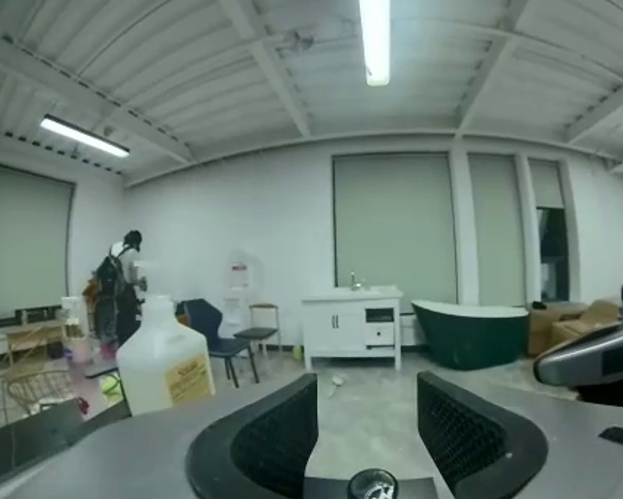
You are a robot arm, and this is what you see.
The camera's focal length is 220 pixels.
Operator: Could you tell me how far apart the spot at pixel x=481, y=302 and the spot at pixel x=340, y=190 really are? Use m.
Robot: Estimated: 2.41 m.
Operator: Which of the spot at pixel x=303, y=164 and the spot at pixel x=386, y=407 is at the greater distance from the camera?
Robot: The spot at pixel x=303, y=164, it's more distant.
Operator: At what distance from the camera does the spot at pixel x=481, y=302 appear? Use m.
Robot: Looks like 2.23 m.
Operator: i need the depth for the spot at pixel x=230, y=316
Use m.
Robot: I'd estimate 2.73 m.
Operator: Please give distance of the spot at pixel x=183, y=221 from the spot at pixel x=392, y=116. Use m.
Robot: ~3.37 m
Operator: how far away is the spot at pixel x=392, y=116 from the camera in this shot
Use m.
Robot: Looks like 2.49 m.
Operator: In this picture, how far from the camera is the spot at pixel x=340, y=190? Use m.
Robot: About 2.92 m from the camera.
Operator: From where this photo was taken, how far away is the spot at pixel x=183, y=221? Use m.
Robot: I'd say 3.43 m.
